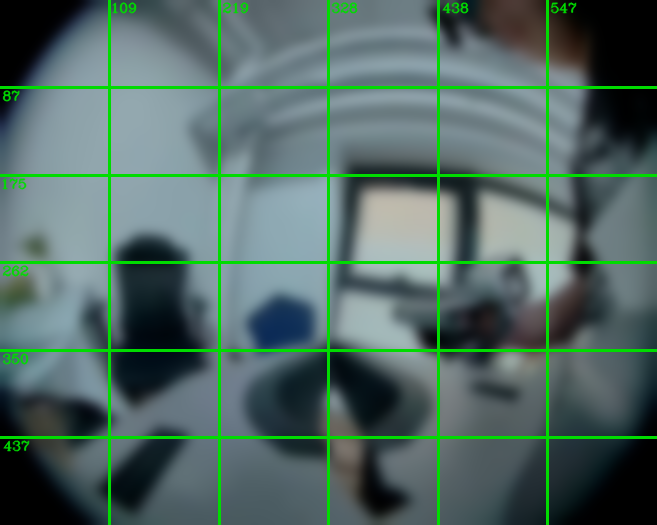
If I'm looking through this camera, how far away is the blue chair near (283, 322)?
0.758m
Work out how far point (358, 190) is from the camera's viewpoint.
1.146m
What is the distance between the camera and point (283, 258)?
1.016m
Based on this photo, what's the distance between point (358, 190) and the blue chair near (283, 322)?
1.079m
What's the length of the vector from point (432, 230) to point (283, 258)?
1.089m
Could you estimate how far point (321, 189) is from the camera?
0.907m
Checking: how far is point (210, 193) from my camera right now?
1.162m
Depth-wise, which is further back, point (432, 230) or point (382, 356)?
point (432, 230)
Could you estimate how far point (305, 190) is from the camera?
0.960m
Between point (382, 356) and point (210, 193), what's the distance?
1.714m
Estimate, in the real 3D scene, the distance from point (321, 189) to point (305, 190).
0.125m
